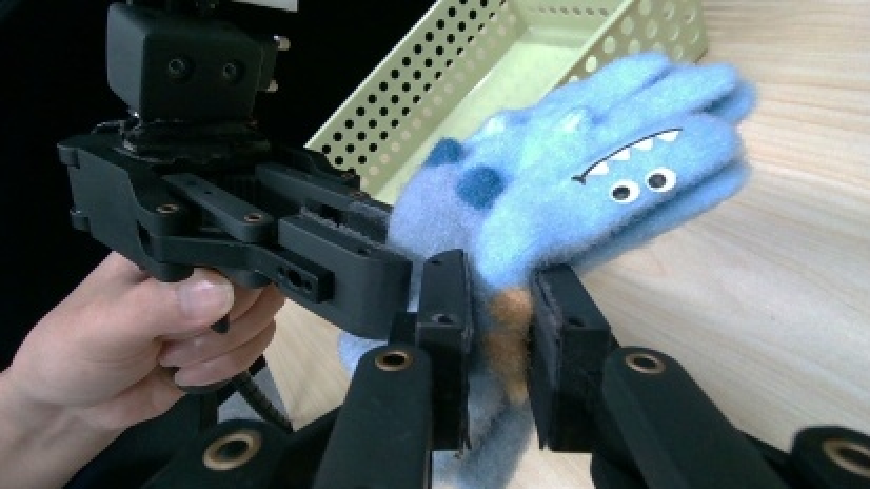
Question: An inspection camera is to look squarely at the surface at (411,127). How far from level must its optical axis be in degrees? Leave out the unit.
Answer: 2

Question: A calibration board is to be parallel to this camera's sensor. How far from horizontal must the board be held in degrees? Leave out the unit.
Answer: 51

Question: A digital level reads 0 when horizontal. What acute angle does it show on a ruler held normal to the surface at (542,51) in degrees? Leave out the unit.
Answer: 89

